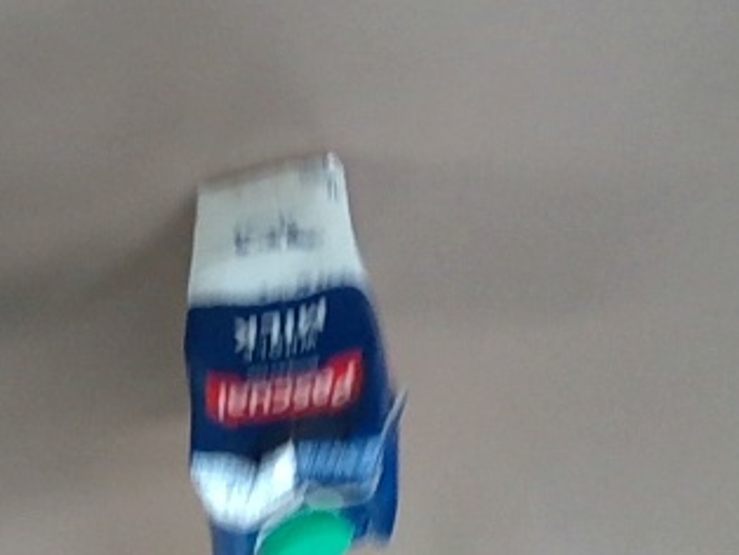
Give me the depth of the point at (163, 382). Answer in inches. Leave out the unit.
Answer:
19.3
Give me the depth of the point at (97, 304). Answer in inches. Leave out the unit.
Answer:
18.3
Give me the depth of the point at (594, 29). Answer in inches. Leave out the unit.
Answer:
17.5
